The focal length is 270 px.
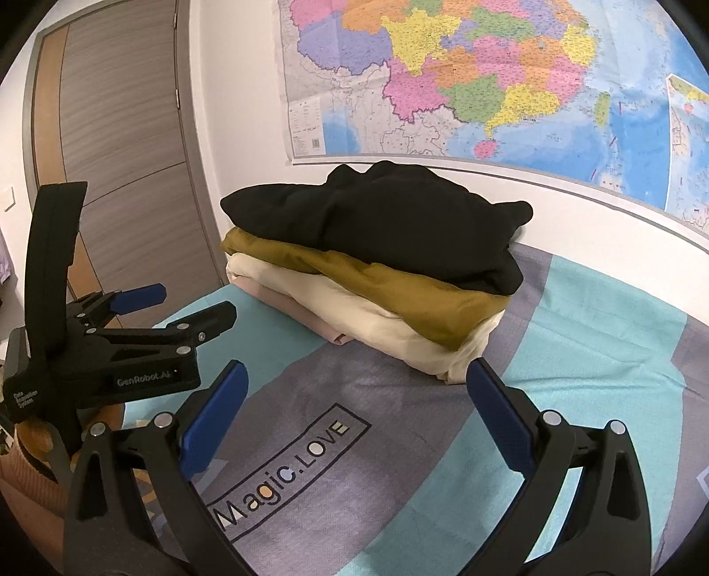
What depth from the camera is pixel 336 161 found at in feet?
1.790

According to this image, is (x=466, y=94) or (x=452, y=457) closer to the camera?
(x=452, y=457)

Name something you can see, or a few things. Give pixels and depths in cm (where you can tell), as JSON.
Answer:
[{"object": "bedcover", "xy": [576, 332], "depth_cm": 24.1}, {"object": "wall map", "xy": [487, 75], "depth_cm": 25.6}, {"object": "folded black garment", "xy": [390, 221], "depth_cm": 23.0}, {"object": "wooden door", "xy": [124, 146]}]

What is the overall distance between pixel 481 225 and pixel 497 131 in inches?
7.61

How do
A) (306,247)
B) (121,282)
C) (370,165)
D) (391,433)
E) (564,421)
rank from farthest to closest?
1. (121,282)
2. (370,165)
3. (306,247)
4. (391,433)
5. (564,421)

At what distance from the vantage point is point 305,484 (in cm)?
15.9

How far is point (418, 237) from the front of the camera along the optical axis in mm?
220

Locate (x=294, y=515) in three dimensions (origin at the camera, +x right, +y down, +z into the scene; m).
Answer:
(-0.043, 0.161, 0.138)

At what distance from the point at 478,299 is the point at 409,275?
0.062 m

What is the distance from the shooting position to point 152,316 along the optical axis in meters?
1.112

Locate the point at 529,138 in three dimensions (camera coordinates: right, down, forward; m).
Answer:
(0.232, -0.199, 0.268)

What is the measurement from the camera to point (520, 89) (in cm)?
23.7

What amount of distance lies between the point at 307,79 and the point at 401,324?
1.918 feet

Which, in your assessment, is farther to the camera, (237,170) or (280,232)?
(237,170)

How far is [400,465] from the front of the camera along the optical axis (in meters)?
0.167

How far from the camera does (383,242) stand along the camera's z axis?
0.233 m

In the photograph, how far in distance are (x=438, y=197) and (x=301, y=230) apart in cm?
14.3

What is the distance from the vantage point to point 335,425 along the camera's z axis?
20.2 cm
